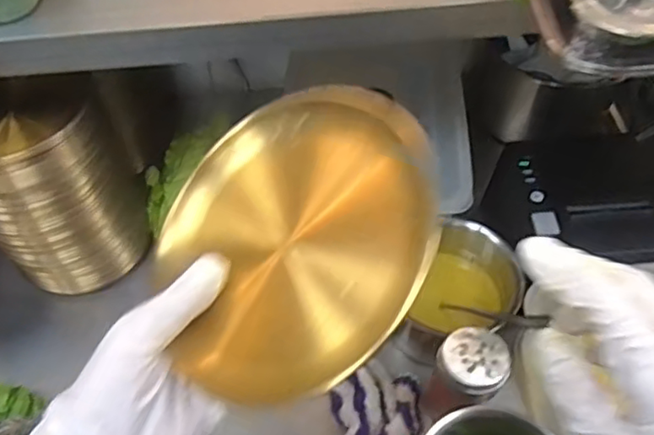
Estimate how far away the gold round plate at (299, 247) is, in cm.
31.6
